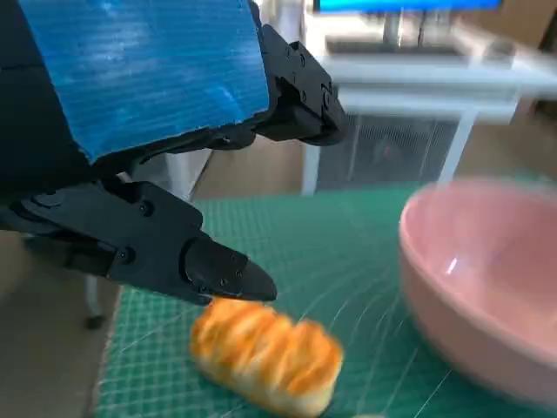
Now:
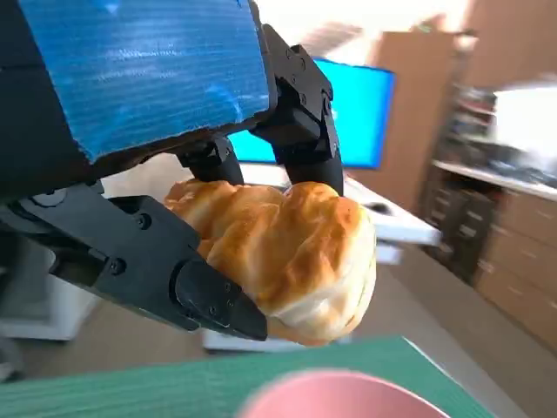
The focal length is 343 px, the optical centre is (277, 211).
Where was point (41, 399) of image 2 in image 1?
[210, 212]
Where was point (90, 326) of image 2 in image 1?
[198, 191]
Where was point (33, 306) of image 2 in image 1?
[152, 175]
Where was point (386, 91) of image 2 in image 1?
out of view
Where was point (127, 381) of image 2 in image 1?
[271, 203]
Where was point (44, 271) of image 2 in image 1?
hidden
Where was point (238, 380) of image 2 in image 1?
[365, 204]
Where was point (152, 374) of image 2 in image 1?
[290, 199]
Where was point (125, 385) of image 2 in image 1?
[271, 205]
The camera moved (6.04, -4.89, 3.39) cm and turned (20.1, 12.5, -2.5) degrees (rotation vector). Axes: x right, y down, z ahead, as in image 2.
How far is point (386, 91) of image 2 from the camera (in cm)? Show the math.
Same point in image 1: out of view, so can't triangulate
Depth ≈ 121.9 cm
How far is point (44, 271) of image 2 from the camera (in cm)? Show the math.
Same point in image 1: hidden, so can't triangulate
Depth ≈ 124.7 cm
